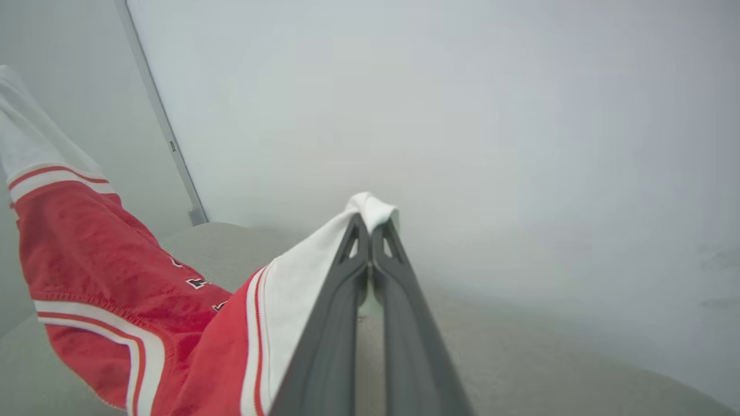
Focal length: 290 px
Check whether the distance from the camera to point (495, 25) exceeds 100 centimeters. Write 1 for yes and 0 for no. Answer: 0
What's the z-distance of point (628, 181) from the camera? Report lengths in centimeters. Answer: About 41.9 centimeters.
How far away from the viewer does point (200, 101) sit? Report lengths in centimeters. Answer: That's 86.1 centimeters.
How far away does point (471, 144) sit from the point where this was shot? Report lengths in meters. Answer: Its depth is about 0.514 meters.
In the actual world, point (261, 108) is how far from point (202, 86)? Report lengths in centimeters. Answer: 24.8 centimeters
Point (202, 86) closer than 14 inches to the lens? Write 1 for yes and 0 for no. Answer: 0
